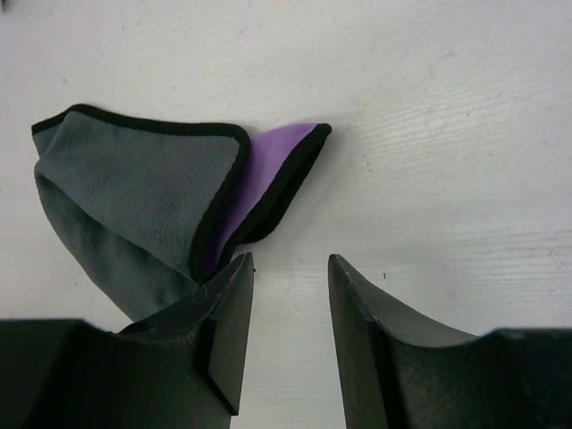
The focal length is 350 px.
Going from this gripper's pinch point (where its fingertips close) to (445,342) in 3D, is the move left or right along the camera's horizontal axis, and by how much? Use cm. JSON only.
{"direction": "right", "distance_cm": 1.9}

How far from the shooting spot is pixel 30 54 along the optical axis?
1.147ft

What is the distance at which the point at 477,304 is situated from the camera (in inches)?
8.62

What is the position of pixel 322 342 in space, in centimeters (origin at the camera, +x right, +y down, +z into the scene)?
(2.2, 9.2, 26.3)

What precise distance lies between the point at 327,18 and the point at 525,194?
0.168m

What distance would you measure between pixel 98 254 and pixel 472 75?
30.1cm

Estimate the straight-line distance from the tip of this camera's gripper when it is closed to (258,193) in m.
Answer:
0.085

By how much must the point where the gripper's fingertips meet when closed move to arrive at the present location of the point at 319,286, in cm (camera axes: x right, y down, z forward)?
(2.1, 3.1, 11.0)

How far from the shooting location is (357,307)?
0.089 m

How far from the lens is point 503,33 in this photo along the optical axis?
19.7 centimetres

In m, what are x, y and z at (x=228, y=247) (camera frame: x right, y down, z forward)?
(-0.042, 0.017, 0.226)

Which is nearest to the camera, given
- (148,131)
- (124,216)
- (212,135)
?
(124,216)

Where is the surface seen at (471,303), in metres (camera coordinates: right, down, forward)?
(0.113, 0.053, 0.220)

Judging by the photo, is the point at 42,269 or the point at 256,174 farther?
the point at 42,269

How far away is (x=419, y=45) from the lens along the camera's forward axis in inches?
8.45

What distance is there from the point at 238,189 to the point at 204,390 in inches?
7.07

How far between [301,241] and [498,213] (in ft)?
0.423

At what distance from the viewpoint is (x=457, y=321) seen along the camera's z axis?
0.738 ft

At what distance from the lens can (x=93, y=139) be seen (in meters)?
0.316

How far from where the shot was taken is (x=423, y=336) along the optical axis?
6.6 cm

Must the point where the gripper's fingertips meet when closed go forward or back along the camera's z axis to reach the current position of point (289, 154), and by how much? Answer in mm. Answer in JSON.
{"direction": "forward", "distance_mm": 68}

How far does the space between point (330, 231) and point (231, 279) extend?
0.147 metres

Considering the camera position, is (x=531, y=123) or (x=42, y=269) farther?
(x=42, y=269)

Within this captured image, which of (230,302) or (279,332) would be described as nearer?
(230,302)

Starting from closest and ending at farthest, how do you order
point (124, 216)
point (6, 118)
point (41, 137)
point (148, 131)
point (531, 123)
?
point (531, 123)
point (124, 216)
point (148, 131)
point (41, 137)
point (6, 118)

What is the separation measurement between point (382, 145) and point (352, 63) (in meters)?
0.058

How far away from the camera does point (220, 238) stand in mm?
225
